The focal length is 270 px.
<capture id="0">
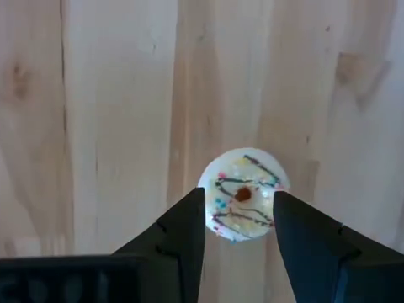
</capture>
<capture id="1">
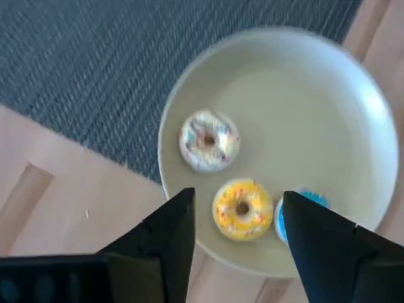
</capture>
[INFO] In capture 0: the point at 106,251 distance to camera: 15 cm
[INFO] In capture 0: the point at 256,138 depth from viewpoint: 16 cm
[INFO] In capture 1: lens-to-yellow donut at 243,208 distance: 22 cm
